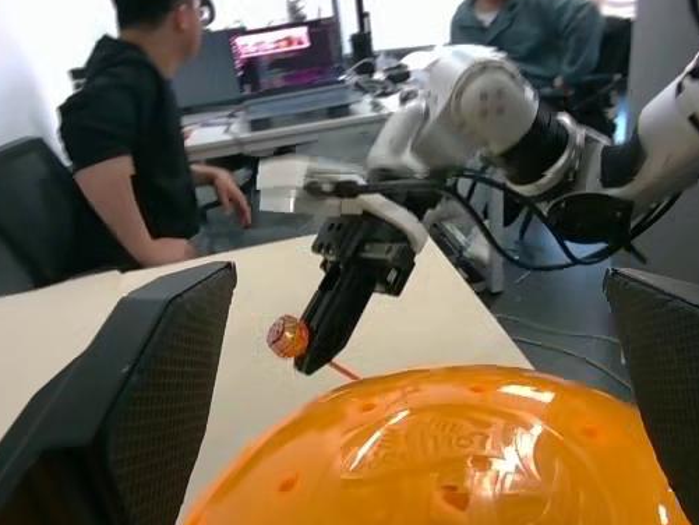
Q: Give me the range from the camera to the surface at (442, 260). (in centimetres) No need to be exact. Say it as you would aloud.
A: sixty-one centimetres
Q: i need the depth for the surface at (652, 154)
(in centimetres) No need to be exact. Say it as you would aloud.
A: thirty-seven centimetres
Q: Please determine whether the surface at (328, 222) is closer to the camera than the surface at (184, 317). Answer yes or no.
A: no
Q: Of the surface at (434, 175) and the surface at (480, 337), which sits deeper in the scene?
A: the surface at (480, 337)
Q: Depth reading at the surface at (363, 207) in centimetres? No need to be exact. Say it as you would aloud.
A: thirty-five centimetres
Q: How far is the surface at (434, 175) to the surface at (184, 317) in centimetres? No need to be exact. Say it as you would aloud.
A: thirty-one centimetres
